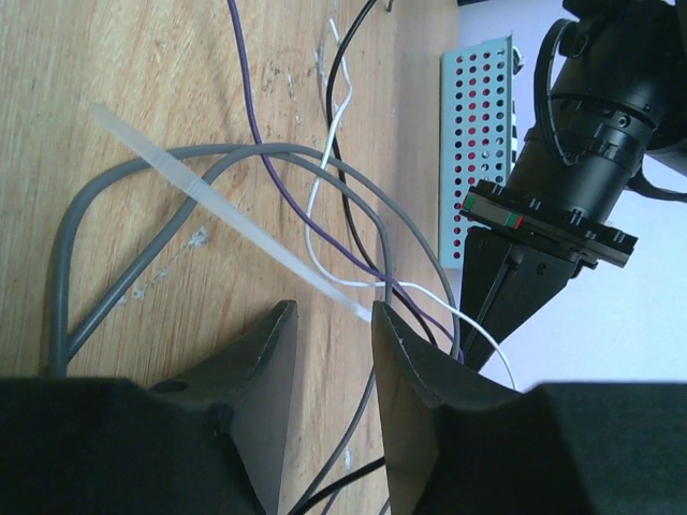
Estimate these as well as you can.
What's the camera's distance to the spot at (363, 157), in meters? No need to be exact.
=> Approximately 0.25 meters.
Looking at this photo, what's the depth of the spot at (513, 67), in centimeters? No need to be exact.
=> Approximately 51 centimeters.
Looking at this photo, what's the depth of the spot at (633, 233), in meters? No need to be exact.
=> Approximately 0.61 meters.
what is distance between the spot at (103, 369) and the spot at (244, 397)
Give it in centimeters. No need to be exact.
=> Approximately 4 centimeters.
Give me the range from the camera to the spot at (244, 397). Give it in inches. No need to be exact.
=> Approximately 3 inches.
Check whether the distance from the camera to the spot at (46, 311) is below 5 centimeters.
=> No.
